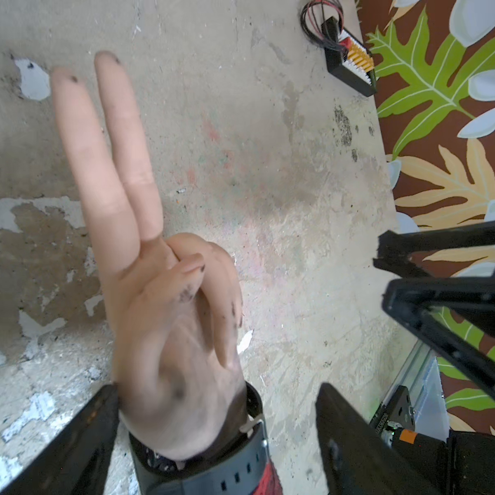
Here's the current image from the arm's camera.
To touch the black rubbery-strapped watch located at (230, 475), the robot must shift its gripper 4 millimeters right, 52 millimeters down and 3 millimeters forward.
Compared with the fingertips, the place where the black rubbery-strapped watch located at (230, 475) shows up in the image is lower.
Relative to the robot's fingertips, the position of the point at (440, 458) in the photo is lower.
